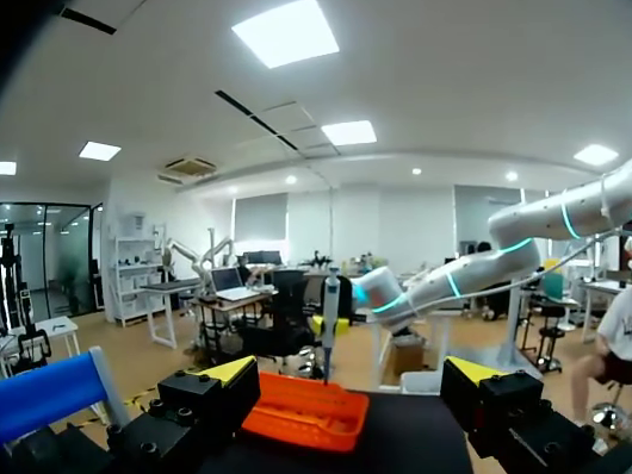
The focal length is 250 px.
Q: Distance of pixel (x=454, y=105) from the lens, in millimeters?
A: The camera is 2037 mm from pixel (x=454, y=105).
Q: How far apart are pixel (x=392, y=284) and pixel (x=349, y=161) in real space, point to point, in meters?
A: I get 3.417 m.
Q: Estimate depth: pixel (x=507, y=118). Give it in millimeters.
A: The camera is 1947 mm from pixel (x=507, y=118).
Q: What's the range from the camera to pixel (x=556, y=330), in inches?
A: About 55.8 in.
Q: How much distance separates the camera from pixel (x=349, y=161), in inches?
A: 149.3 in or so.
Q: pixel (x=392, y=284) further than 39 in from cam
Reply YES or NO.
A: NO.
